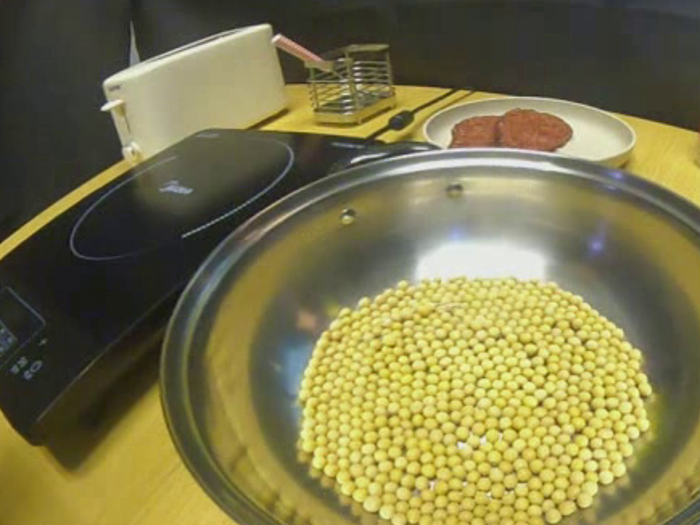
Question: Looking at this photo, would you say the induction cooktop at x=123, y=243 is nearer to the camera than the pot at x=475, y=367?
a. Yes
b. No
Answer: b

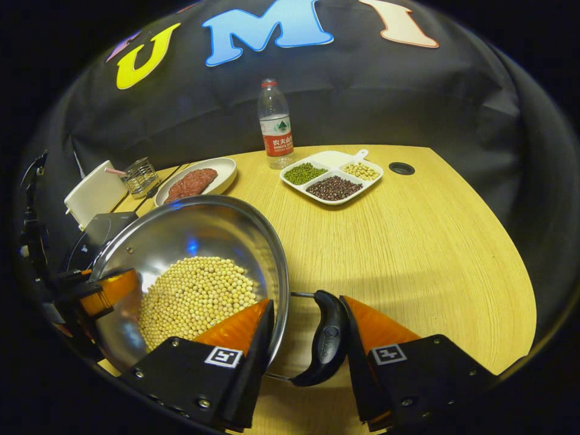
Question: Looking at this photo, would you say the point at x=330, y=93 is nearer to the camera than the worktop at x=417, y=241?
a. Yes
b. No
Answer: b

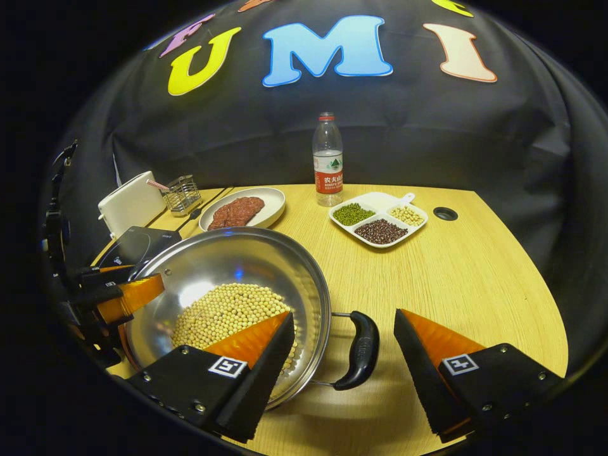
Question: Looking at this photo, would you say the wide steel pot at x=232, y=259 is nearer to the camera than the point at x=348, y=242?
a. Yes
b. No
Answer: a

